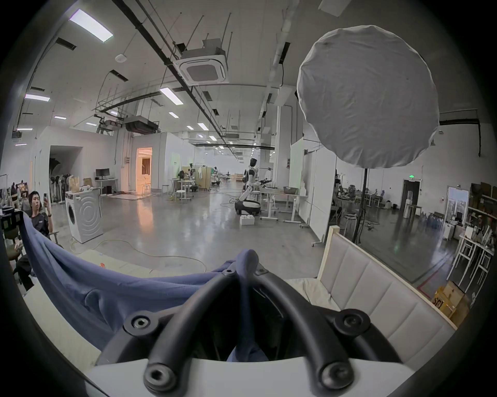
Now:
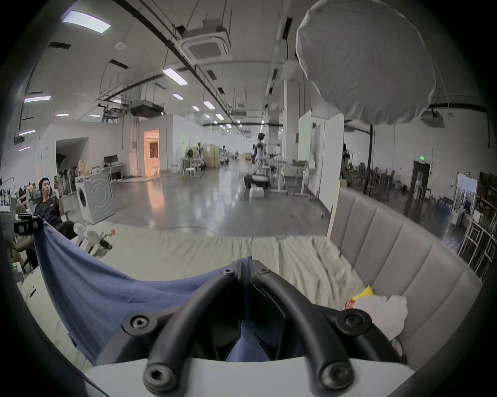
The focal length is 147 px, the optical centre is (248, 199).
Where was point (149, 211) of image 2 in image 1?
[138, 235]
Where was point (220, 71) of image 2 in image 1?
[216, 93]
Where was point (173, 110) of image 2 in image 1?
[168, 129]
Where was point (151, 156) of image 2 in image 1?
[143, 172]
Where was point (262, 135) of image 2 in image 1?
[254, 161]
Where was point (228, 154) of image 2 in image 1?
[220, 175]
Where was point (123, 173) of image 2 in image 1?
[114, 188]
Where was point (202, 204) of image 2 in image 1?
[192, 229]
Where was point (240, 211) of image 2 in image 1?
[230, 239]
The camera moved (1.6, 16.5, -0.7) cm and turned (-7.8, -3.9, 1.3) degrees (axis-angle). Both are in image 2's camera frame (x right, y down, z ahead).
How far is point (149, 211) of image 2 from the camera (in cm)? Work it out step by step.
In image 1: (138, 235)
Lens distortion: too large to triangulate
Estimated depth ~ 240.7 cm
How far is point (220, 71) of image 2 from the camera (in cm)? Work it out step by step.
In image 1: (216, 93)
Lens distortion: too large to triangulate
Estimated depth ~ 454.1 cm
